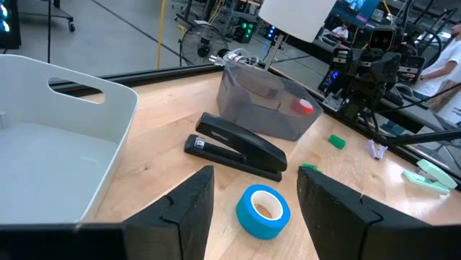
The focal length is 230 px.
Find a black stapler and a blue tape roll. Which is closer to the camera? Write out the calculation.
Black stapler: pixel (260, 159), depth ≈ 34.5 cm
Blue tape roll: pixel (263, 227), depth ≈ 25.7 cm
Compare the depths: 25.7 < 34.5
Closer to the camera: blue tape roll
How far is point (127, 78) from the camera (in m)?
0.406
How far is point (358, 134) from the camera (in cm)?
68.1
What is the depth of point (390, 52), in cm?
48.3
